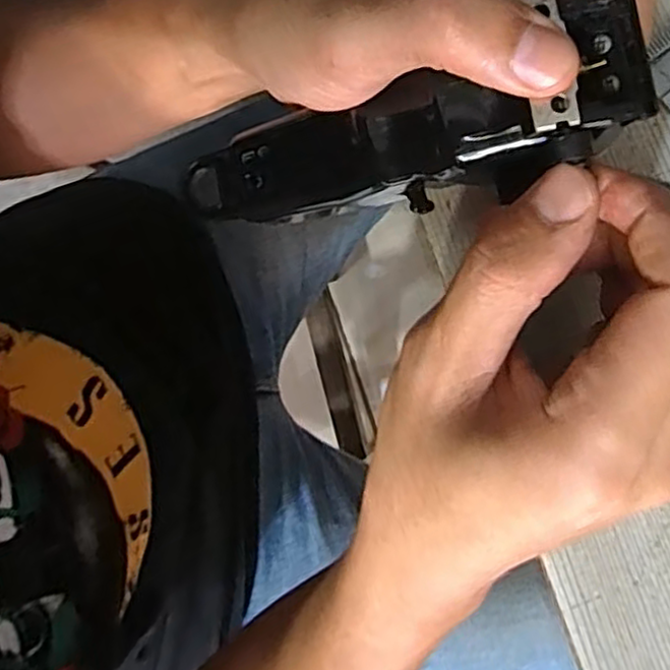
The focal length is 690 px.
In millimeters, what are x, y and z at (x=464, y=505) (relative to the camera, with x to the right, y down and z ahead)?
(34, 39, 183)

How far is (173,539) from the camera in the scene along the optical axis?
531 millimetres

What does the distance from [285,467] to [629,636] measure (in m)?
0.37

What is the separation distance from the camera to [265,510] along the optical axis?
1.891ft

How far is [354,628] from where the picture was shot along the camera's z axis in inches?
9.54

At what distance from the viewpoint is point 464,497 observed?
181 mm

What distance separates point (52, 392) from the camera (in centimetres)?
42.7

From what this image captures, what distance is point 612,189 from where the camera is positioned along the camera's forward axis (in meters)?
0.16

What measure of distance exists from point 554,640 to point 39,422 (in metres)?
0.45

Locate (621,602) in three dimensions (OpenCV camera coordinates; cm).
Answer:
(9.9, 8.7, 24.4)

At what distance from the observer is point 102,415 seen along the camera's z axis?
1.470 feet

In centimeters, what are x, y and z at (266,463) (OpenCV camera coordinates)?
(-4.0, 8.4, 58.6)

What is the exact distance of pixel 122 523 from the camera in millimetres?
444

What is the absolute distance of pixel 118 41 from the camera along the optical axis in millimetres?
274
